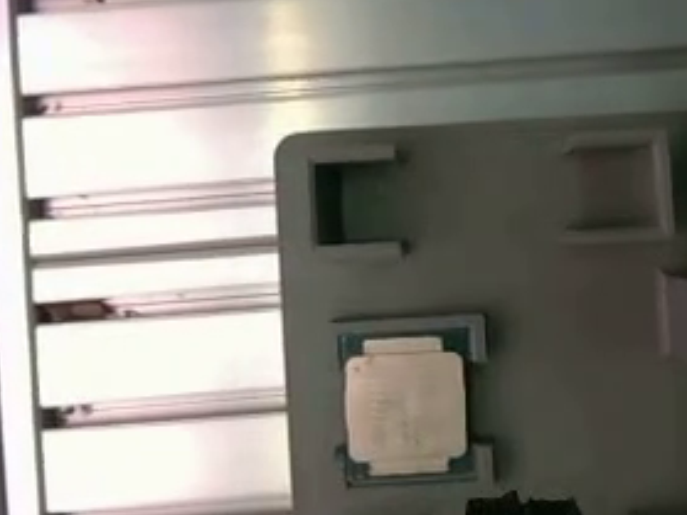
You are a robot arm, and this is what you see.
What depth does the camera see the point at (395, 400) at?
Close to 357 millimetres.
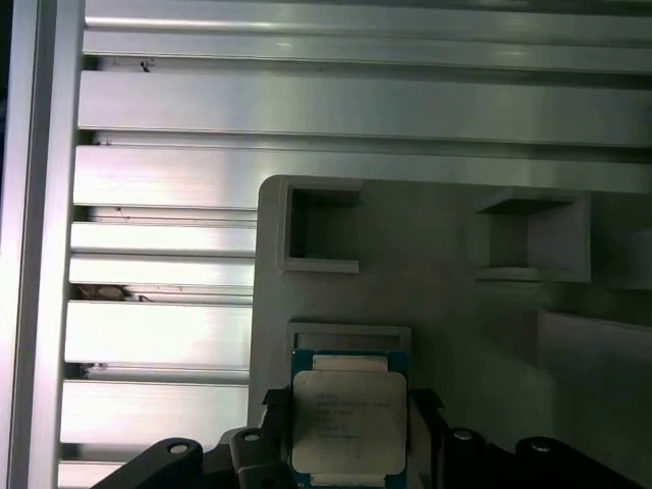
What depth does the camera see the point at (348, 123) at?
Close to 209 millimetres.
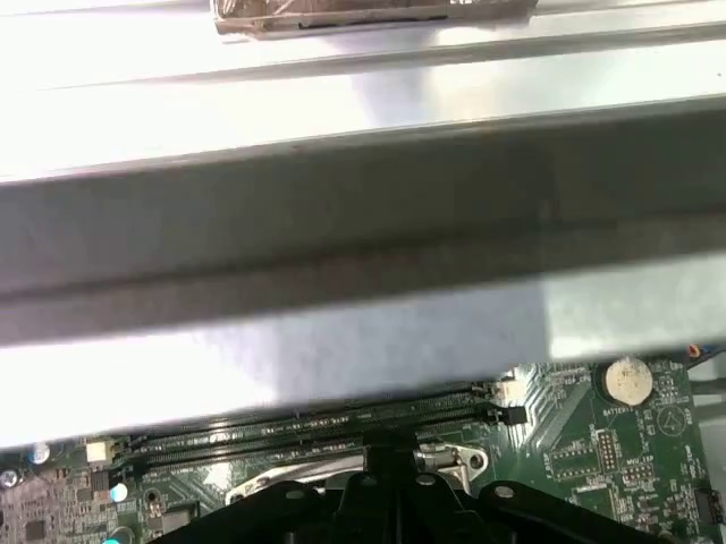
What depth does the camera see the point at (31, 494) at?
Close to 169 millimetres.
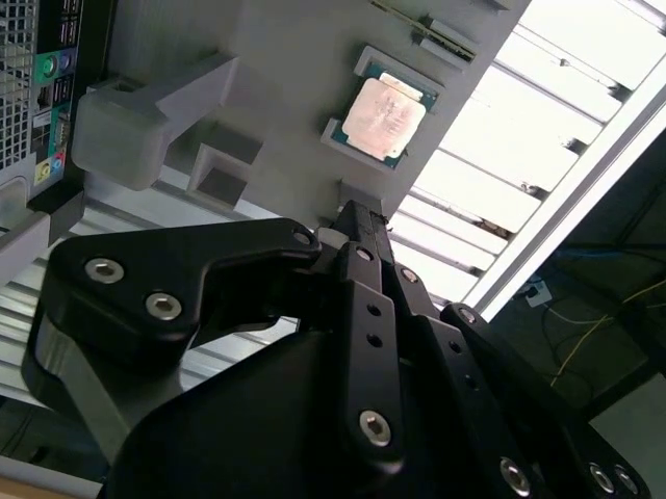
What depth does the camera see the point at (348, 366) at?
Close to 72 millimetres.
